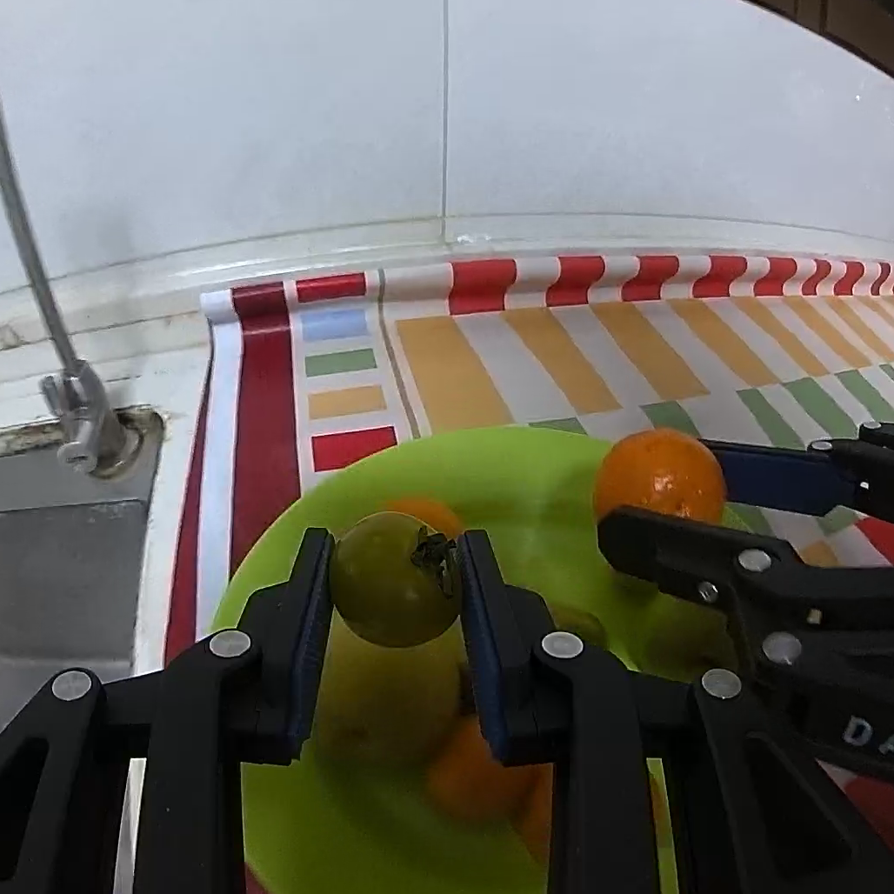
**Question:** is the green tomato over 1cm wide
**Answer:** yep

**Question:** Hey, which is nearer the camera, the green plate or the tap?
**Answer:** green plate

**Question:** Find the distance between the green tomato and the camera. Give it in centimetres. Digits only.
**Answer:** 9.8

